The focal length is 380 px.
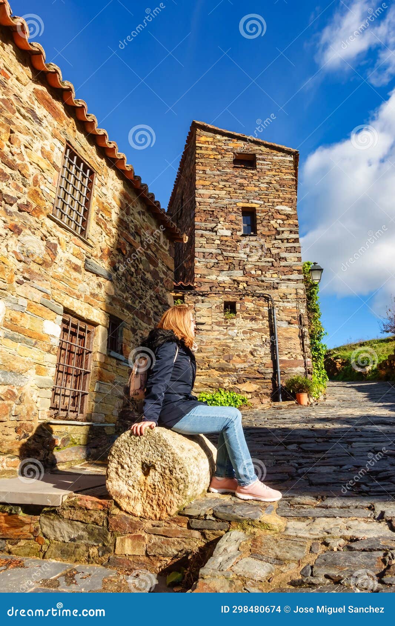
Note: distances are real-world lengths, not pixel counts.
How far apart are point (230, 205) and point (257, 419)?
23.3 ft

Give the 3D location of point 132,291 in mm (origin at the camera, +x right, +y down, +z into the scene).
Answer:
(-1212, -397, 7035)

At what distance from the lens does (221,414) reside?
2.87m

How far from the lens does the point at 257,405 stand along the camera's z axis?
10.2m

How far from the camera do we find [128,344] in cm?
678

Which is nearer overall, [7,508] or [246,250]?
[7,508]

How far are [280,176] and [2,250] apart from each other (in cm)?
1061

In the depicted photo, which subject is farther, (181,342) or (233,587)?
(181,342)

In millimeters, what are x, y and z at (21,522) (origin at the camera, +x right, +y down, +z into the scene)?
(-1443, 1723, 3100)

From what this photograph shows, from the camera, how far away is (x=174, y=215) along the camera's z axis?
588 inches

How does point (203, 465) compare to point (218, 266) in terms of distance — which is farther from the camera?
point (218, 266)

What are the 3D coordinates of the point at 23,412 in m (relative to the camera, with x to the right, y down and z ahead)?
(-1.97, 1.13, 4.27)

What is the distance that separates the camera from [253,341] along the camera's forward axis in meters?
10.8

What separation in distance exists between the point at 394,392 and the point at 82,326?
414 inches

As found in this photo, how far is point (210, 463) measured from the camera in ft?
10.4

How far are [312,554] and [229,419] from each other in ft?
3.26

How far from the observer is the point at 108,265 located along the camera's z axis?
632 centimetres

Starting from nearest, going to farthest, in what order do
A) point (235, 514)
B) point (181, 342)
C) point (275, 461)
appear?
point (235, 514), point (181, 342), point (275, 461)

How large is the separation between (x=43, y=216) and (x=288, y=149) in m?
10.4

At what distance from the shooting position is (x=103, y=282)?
20.1 feet

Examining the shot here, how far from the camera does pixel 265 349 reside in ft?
35.2

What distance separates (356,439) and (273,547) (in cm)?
350

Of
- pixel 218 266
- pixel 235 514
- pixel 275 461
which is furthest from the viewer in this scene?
pixel 218 266
